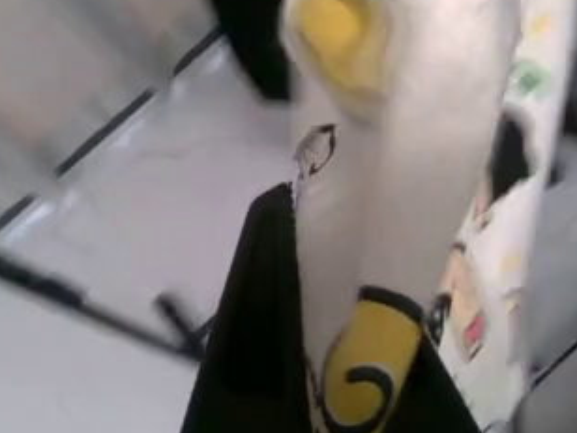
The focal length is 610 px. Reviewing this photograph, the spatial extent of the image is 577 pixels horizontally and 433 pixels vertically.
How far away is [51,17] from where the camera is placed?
4.276 ft

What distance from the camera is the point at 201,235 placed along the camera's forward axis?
137.1 centimetres

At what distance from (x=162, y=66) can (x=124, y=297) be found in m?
0.59

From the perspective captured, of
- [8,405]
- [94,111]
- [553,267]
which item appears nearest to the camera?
[553,267]

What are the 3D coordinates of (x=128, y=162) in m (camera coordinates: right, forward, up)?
(-0.409, 1.520, 0.137)

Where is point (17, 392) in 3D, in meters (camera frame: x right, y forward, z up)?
(-0.625, 1.347, -0.408)

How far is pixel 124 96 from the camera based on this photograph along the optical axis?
153.5cm

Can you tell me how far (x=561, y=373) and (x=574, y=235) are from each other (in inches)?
15.44

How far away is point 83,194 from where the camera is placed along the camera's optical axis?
5.011 feet

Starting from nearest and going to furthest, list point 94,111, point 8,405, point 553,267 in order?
point 553,267
point 8,405
point 94,111

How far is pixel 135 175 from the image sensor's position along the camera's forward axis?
149.6 centimetres

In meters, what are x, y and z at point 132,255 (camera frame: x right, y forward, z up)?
(-0.370, 1.407, -0.094)

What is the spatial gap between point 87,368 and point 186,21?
87.4 cm

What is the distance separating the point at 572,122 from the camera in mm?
1100

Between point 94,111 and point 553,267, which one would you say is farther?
point 94,111

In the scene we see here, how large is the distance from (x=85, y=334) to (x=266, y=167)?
566 mm

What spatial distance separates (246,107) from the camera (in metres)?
1.48

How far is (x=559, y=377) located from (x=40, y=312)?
3.718 ft

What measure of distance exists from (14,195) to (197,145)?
19.42 inches

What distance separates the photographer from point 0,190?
1478 mm

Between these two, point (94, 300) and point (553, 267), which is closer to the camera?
point (553, 267)

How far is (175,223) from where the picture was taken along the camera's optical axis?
1407 mm
